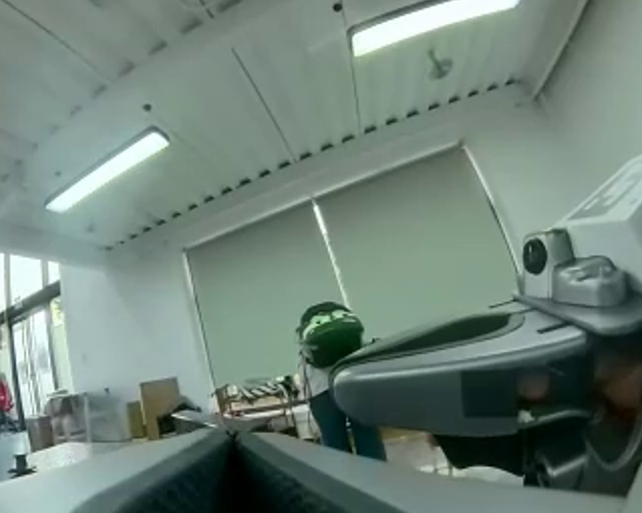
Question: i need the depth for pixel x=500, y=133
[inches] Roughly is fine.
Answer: 138 in

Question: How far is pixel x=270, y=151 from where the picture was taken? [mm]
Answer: 3114 mm

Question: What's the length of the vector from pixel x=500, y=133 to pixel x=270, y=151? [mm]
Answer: 2708 mm

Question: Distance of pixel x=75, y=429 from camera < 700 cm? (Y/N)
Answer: Y

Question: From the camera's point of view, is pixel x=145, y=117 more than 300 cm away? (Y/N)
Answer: N

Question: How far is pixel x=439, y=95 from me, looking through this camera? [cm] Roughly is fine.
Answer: 319 cm

